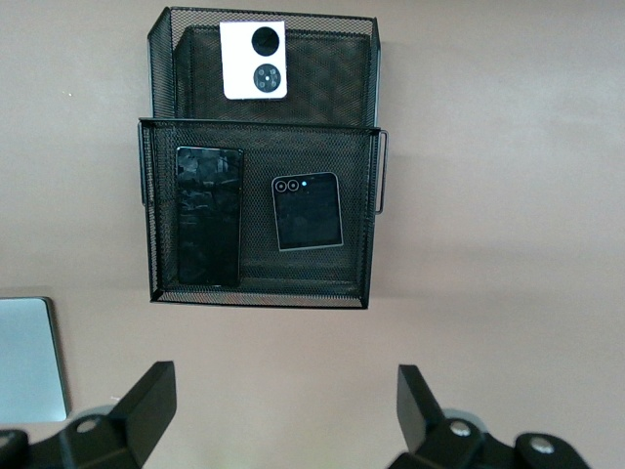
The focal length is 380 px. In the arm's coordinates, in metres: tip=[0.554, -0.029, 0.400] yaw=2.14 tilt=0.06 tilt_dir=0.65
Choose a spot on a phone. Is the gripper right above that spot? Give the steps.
Phone: at (209, 171)
Spot straight below the gripper: (301, 249)
Gap right in the picture ≈ -0.099 m
Gap up in the picture ≈ 0.086 m
Picture right, in the arm's axes = (cos(yaw), sin(yaw)) = (cos(2.14), sin(2.14)) = (-0.539, 0.842)
Picture up, in the arm's axes = (-sin(yaw), cos(yaw)) = (-0.842, -0.539)
Move = gap right × picture right + gap up × picture up = -0.099 × (-0.539, 0.842) + 0.086 × (-0.842, -0.539) = (-0.019, -0.130) m
New position = tip + move = (0.554, -0.029) + (-0.019, -0.130) = (0.535, -0.159) m
Distance to move = √((-0.019)² + (-0.130)²) = 0.131 m
Lined up (within 0.02 m)? 0.131 ≥ 0.02, so no
